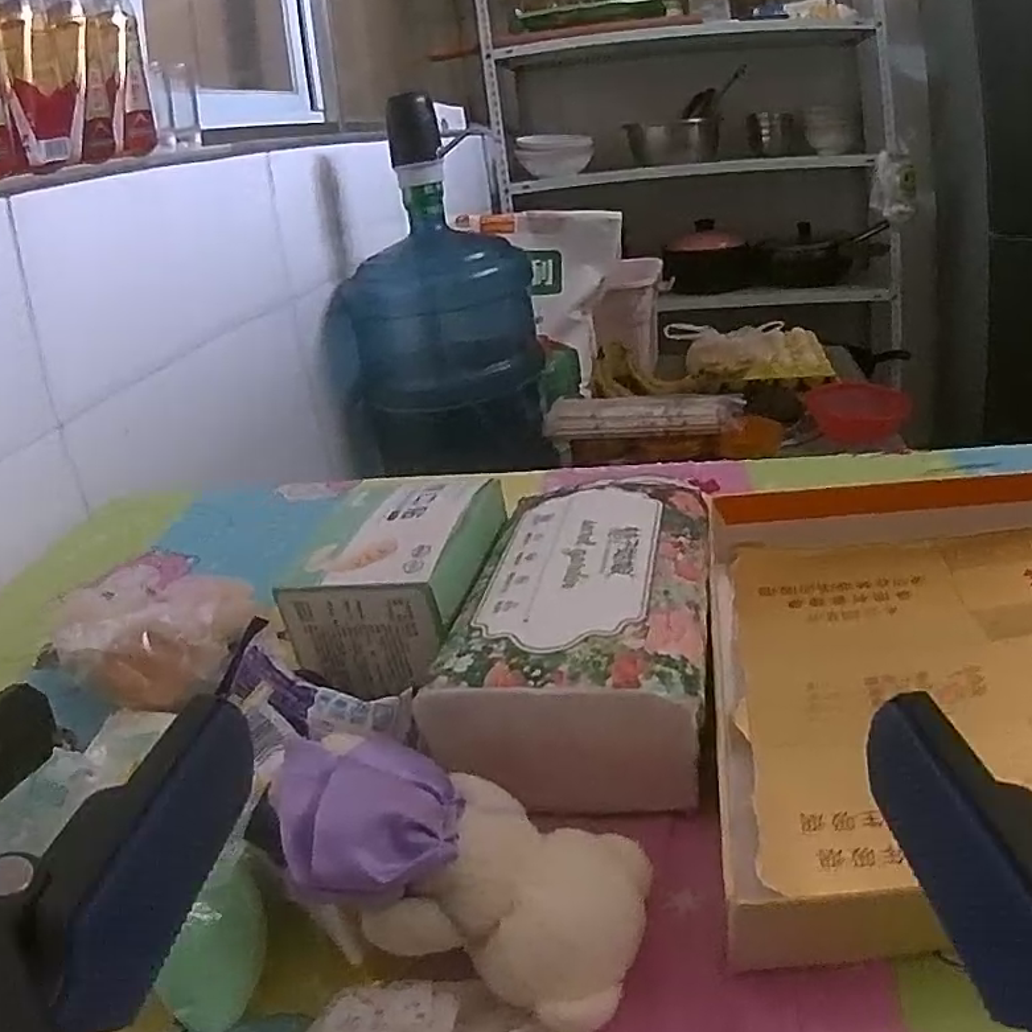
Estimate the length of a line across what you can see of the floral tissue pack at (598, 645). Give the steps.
Actual span ≈ 8.1 cm
Opposite edges: (444, 645), (706, 645)
Span in the image = 706 - 444 = 262 px
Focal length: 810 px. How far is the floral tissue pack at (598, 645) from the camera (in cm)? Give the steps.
Distance from the camera = focal length · actual span / span in the image = 810 · 8.1 / 262 = 25.0 cm
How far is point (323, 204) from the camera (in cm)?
103.8
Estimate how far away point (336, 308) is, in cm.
107.0
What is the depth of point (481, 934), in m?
0.175
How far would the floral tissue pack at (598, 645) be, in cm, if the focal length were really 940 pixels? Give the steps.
Distance from the camera = focal length · actual span / span in the image = 940 · 8.1 / 262 = 29.1 cm
